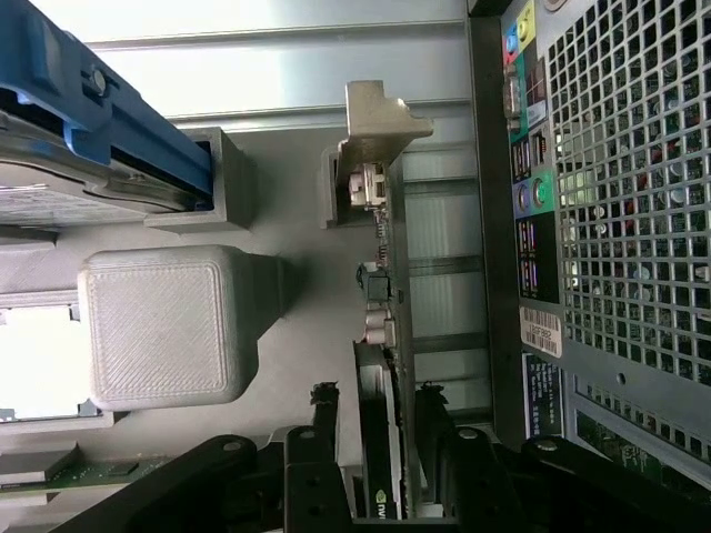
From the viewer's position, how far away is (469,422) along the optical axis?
22.5cm

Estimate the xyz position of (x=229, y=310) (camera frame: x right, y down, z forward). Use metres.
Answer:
(-0.022, 0.007, 0.077)

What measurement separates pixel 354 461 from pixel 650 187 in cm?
17.5

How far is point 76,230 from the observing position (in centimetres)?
21.0

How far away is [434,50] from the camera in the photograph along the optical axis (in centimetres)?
21.8

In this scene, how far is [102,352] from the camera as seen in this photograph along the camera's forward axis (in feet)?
0.247

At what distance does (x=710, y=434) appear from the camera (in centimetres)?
10.4

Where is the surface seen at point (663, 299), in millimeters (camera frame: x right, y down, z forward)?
(83, 7, 116)

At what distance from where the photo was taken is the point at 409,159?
221 mm

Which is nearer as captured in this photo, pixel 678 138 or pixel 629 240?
pixel 678 138

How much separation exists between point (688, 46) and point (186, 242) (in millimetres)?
198

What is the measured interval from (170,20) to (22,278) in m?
0.146

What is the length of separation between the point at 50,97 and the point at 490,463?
107 mm

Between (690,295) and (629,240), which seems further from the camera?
(629,240)

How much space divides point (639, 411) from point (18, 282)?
0.264 meters

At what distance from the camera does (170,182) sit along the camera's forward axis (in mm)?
143

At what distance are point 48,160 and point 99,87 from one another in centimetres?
1.9

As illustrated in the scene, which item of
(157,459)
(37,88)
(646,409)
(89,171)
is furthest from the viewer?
(157,459)

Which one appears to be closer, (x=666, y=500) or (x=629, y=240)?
(x=666, y=500)

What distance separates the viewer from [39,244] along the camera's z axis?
206 millimetres

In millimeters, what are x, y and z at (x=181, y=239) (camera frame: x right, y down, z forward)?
(-84, -16, 211)

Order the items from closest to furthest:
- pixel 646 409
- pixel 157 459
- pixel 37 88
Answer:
pixel 37 88 → pixel 646 409 → pixel 157 459

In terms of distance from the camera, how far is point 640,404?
128 mm
